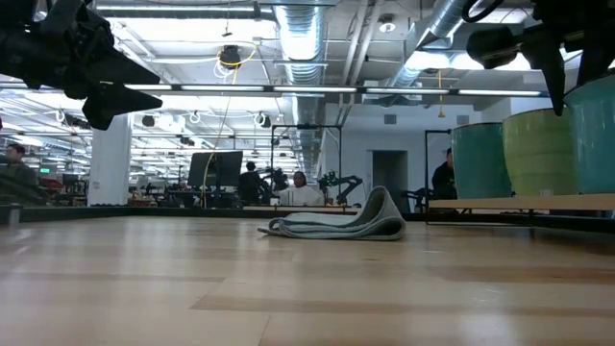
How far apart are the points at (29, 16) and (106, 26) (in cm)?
7.8
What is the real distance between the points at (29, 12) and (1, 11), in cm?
2.5
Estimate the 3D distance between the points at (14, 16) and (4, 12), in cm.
1.0
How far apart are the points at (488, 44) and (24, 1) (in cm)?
53.0
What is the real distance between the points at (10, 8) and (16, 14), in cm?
1.1
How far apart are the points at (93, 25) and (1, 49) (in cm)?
9.7
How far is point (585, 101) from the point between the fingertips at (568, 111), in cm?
1.5
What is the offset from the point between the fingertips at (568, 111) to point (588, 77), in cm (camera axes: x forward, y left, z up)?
-1.5, -0.7, 2.8
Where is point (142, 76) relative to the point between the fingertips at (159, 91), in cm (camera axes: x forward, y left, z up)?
-3.3, 0.4, 1.0
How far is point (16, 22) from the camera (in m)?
0.37
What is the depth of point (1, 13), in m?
0.35
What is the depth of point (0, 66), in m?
0.35
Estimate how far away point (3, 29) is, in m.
0.35
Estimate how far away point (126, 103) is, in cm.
42.1
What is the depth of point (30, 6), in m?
0.37
